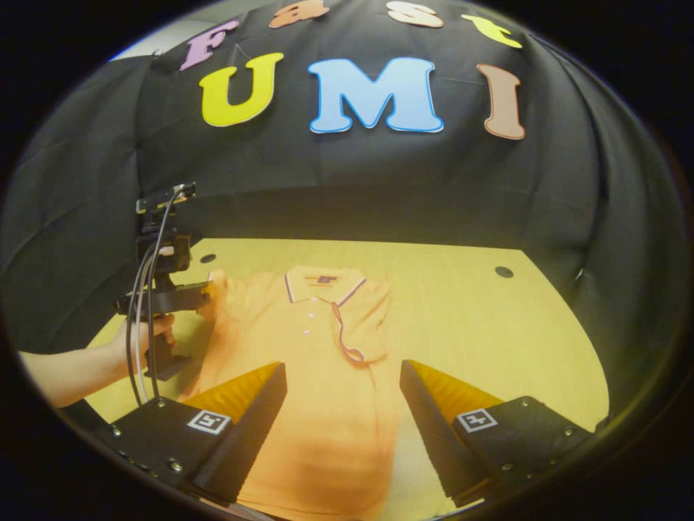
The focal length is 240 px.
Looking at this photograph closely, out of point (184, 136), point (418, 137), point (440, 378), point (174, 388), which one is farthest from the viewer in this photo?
point (184, 136)

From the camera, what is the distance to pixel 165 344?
21.4cm

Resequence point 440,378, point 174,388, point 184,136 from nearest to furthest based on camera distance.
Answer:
point 440,378
point 174,388
point 184,136

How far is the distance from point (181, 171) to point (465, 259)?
3.238 ft

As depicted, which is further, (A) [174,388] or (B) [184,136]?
(B) [184,136]

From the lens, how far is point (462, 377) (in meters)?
0.267

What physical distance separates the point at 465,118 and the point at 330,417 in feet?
2.512

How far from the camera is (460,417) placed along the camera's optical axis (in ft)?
0.208

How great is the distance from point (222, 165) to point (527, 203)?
0.957 m

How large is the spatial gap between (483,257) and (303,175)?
0.561m

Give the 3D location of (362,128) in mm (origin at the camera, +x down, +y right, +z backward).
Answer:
(-392, 42, -514)

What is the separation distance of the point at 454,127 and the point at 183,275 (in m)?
0.854

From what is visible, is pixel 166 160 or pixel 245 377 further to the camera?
pixel 166 160

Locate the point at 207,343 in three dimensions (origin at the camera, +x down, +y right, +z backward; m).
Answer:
(0.163, -0.245, -0.327)

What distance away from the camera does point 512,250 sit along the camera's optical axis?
1.948 ft

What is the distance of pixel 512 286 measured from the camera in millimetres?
440

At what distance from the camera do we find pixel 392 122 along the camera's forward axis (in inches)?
19.37

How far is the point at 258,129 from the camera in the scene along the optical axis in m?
0.543

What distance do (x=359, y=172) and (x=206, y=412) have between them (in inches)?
24.42

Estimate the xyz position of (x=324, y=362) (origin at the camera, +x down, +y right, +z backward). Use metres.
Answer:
(0.169, -0.033, -0.309)

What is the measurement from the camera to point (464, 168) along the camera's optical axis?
1.706ft

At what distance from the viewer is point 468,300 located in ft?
1.365
